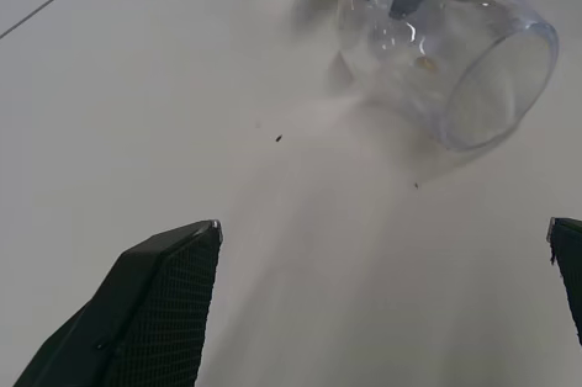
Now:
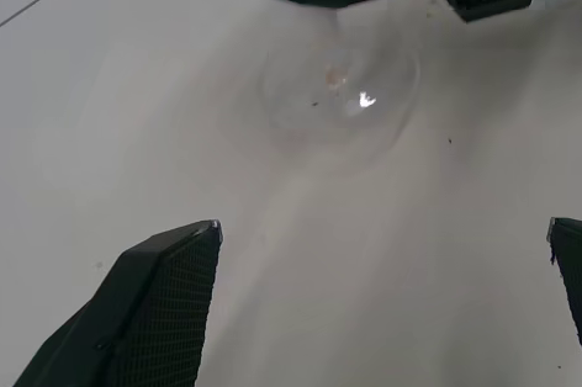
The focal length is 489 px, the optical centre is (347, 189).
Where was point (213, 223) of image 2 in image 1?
on the gripper
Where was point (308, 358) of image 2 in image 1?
out of view
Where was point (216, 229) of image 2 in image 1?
on the gripper
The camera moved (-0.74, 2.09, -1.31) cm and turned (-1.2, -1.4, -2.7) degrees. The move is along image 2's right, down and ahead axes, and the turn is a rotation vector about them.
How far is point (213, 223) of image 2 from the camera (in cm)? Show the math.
Same point in image 1: it moves with the camera, so can't triangulate
Depth ≈ 10.1 cm
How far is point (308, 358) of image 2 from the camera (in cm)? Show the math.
Same point in image 1: out of view, so can't triangulate
Depth ≈ 15.9 cm
